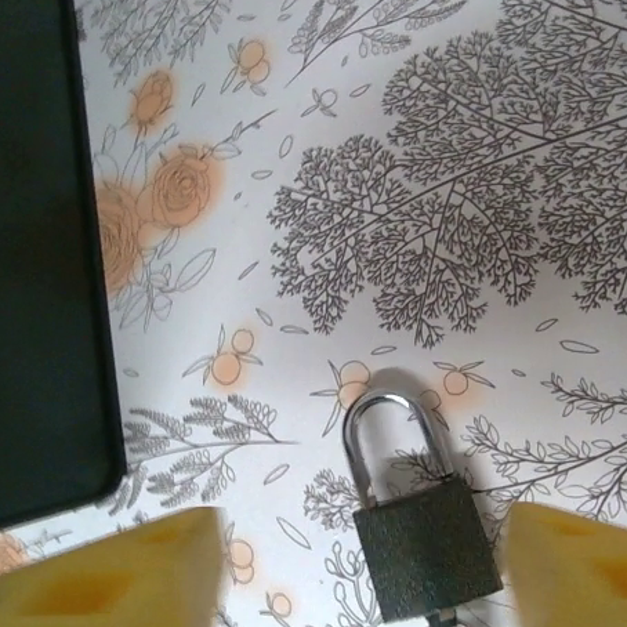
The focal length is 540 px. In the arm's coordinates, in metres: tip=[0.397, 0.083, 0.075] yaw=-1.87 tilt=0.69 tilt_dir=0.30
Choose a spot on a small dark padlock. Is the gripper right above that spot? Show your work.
Small dark padlock: pixel (426, 548)
Spot straight below the gripper: (448, 479)
Offset right in the picture ~ -0.005 m
Offset up in the picture ~ -0.017 m
Picture right, in the arm's axes = (cos(yaw), sin(yaw)) = (cos(-1.87), sin(-1.87)) = (-0.295, -0.956)
Picture up, in the arm's axes = (-sin(yaw), cos(yaw)) = (0.956, -0.295)
Move = offset right * picture right + offset up * picture up = -0.005 * (-0.295, -0.956) + (-0.017) * (0.956, -0.295) = (-0.015, 0.010) m
Goal = tip + move = (0.397, 0.083) + (-0.015, 0.010) = (0.382, 0.093) m
Length of the move = sqrt((-0.015)**2 + 0.010**2) = 0.018 m
Lined up (within 0.02 m)? 0.018 < 0.02, so yes
